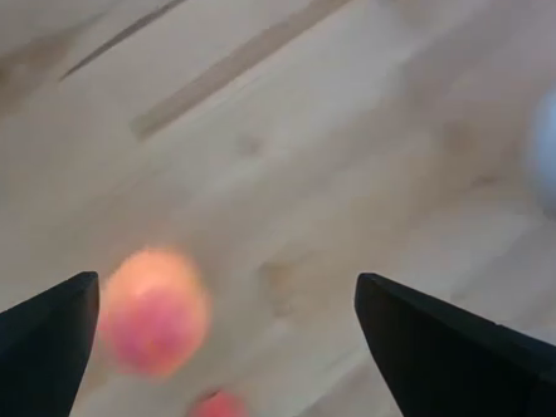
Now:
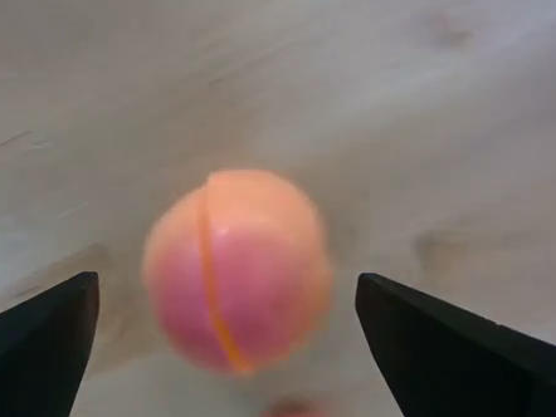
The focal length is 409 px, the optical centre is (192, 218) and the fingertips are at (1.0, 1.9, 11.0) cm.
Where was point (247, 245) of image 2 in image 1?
[151, 297]
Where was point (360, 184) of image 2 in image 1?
[217, 239]
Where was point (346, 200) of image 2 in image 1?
[212, 251]
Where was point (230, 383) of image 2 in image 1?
[163, 387]
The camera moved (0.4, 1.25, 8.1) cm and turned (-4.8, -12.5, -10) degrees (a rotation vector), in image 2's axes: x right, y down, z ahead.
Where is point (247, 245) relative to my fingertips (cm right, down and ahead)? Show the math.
Match in image 1: (151, 297)
Lens distortion: small, but the parallax is too slight for a reliable depth
Estimated depth ≈ 10.4 cm
Right of the camera = (x − centre x) × depth / focal length = (247 − 192) × 10.4 / 409 = 1.4 cm
Down from the camera = (y − centre y) × depth / focal length = (245 − 218) × 10.4 / 409 = 0.7 cm
From the fingertips = (right, down, depth) − fingertips = (1.4, 0.7, 10.4) − (1.0, 1.9, 11.0) = (0.4, -1.2, -0.6) cm
If I closed now, would that point be between the fingertips? maybe
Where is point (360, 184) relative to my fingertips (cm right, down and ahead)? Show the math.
Match in image 1: (217, 239)
Lens distortion: small
Without the rotation = (217, 239) rotated by (4.8, 12.5, 10) degrees = (308, 217)
Parallax in x = 308 − 360 = -52 px
Pixels from centre = 308 − 192 = 116 px
Depth = (focal length × move right − pixels from centre × move ahead) / parallax = (409 × 0.4 − 116 × 8.1) / (-52) = (163.6 − 939.6) / (-52) = -776 / (-52) = 14.9 cm
Right of the camera = (x − centre x) × depth / focal length = (360 − 192) × 14.9 / 409 = 6.1 cm
Down from the camera = (y − centre y) × depth / focal length = (184 − 218) × 14.9 / 409 = -1.2 cm
From the fingertips = (right, down, depth) − fingertips = (6.1, -1.2, 14.9) − (1.0, 1.9, 11.0) = (5.1, -3.1, 3.9) cm
If I closed now, would that point be between the fingertips? no
